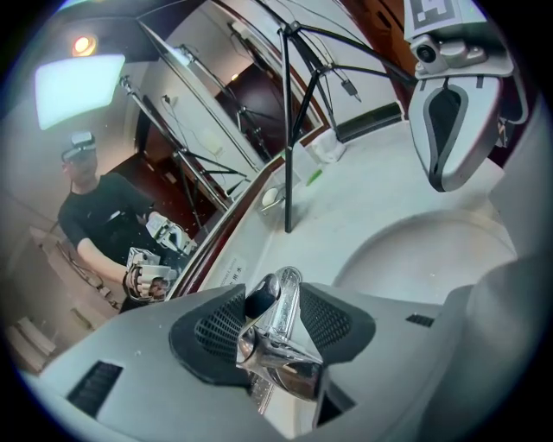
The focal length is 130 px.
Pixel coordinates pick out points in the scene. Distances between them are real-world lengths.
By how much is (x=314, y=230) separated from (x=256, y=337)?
0.227m

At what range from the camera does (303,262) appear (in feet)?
0.774

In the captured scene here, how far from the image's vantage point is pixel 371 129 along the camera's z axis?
447mm

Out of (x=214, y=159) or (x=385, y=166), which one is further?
(x=214, y=159)

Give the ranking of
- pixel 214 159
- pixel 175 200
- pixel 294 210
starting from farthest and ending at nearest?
pixel 175 200 → pixel 214 159 → pixel 294 210

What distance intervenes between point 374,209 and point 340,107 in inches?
21.26

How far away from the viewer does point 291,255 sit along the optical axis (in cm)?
26.8

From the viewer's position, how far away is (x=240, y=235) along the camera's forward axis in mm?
280

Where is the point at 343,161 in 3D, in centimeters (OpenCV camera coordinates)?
(26.0, -21.7, 43.2)

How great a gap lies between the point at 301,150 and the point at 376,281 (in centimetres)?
44.8

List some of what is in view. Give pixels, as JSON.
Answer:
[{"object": "chrome lever", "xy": [279, 346]}]

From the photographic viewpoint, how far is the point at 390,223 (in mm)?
179

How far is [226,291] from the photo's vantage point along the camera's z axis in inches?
3.60

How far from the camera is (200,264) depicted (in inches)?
7.74

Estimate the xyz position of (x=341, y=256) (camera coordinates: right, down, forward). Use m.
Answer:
(0.113, 0.063, 0.199)

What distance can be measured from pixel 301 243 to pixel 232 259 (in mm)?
148

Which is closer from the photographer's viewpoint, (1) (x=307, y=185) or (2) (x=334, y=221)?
(2) (x=334, y=221)

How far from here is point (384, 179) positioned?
9.85 inches
